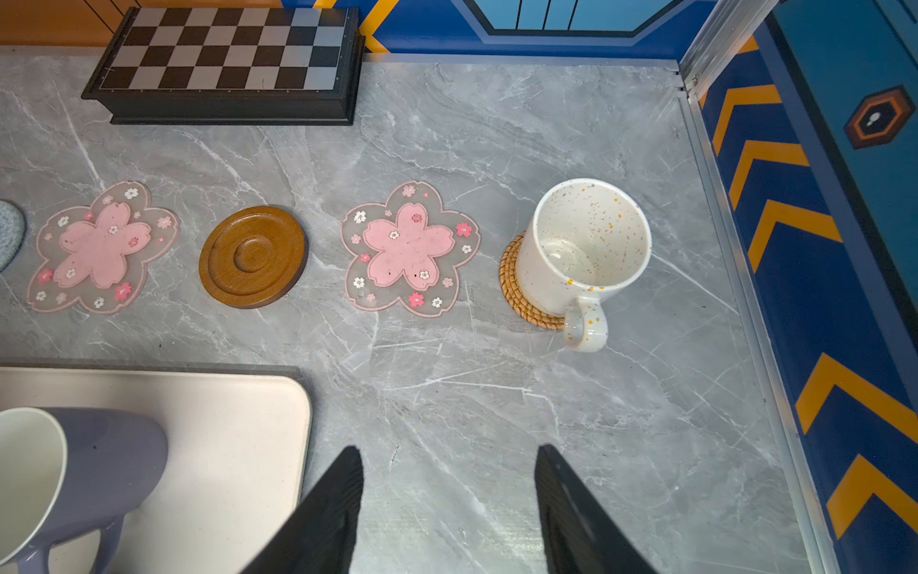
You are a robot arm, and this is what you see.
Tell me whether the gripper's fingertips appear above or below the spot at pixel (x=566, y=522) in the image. Above
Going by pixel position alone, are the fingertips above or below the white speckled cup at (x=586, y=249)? Below
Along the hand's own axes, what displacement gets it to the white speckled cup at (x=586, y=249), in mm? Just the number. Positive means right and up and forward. 144, -35, 240
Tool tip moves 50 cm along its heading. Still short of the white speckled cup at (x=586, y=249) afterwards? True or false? False
